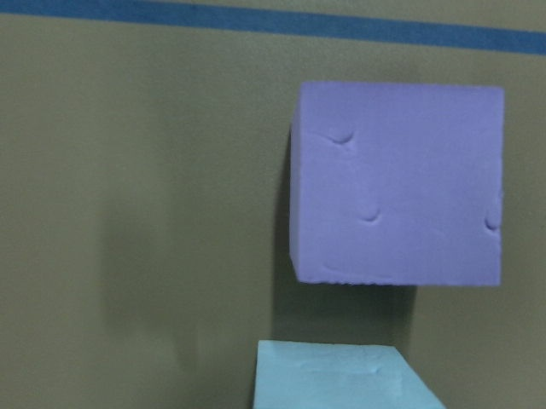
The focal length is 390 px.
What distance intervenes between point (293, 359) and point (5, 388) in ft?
0.424

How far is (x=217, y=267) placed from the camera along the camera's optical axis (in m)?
0.174

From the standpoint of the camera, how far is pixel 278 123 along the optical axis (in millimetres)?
173

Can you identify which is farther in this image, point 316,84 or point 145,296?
point 145,296

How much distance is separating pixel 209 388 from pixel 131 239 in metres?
0.075

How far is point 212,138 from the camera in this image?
0.172 m

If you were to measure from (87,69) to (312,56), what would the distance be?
98mm

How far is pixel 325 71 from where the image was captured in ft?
0.566

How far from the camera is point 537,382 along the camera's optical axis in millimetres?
179

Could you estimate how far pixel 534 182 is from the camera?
17.7 cm

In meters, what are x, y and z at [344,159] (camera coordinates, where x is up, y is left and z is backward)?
(0.013, -0.021, -0.115)

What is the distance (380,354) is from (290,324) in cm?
4.1

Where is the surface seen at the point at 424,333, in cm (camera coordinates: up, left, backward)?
(-5.9, -6.8, -17.7)

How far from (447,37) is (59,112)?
17.3cm

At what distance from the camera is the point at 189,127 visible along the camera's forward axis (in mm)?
172

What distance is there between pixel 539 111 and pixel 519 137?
15mm

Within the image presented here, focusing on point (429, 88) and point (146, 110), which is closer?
point (429, 88)

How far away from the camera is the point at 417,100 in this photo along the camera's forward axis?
0.115 m

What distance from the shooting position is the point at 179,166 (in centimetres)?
17.2

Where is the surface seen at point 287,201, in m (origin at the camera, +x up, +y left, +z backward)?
(0.001, -0.006, -0.174)

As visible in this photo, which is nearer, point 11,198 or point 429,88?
point 429,88
